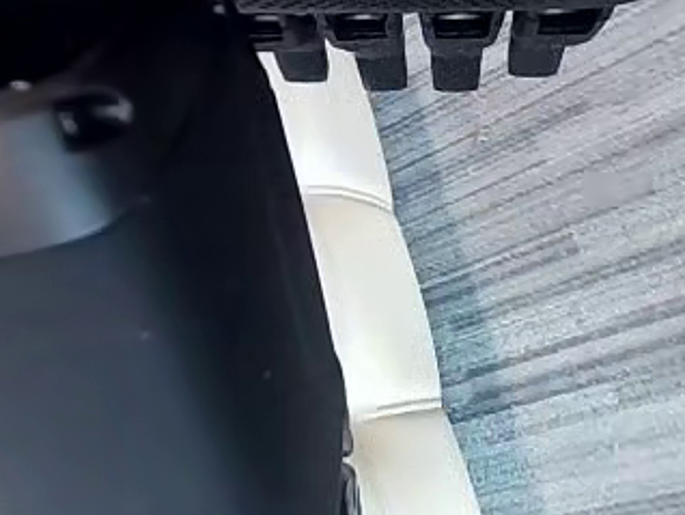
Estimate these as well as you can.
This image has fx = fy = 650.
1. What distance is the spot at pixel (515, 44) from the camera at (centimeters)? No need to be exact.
11 cm
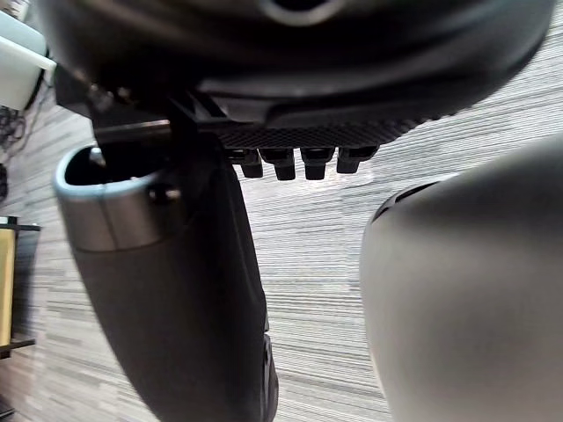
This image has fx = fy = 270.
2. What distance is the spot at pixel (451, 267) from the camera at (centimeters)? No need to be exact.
18 cm
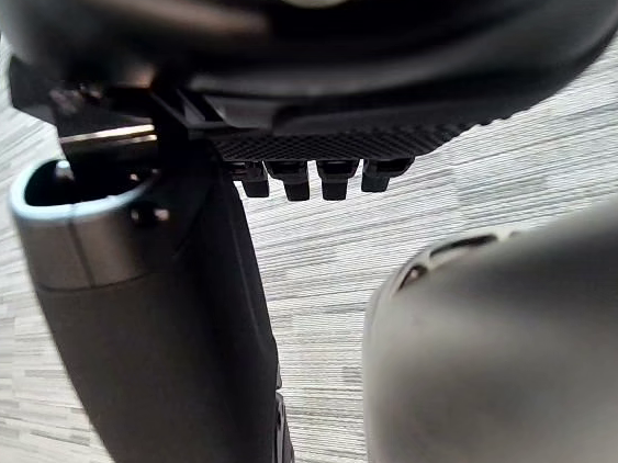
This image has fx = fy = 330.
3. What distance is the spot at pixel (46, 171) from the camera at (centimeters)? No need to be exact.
5 cm
